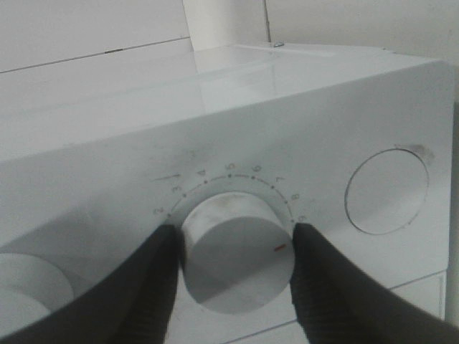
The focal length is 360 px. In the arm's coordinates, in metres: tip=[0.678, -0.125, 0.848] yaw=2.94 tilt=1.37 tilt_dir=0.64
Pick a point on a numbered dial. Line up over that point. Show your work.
Numbered dial: pixel (237, 251)
Where the gripper would land: (230, 251)
Gap right in the picture ~ 0.002 m
Gap up in the picture ~ 0.013 m
Picture right, in the arm's axes = (cos(yaw), sin(yaw)) = (cos(2.94), sin(2.94)) = (-0.980, 0.200)
Picture up, in the arm's axes = (-sin(yaw), cos(yaw)) = (-0.200, -0.980)
Move = gap right * picture right + gap up * picture up = 0.002 * (-0.980, 0.200) + 0.013 * (-0.200, -0.980) = (-0.005, -0.012) m
Goal = tip + move = (0.678, -0.125) + (-0.005, -0.012) = (0.673, -0.137) m
Length of the move = sqrt((-0.005)**2 + (-0.012)**2) = 0.013 m
Lined up before moving (within 0.02 m)? 0.013 < 0.02, so yes
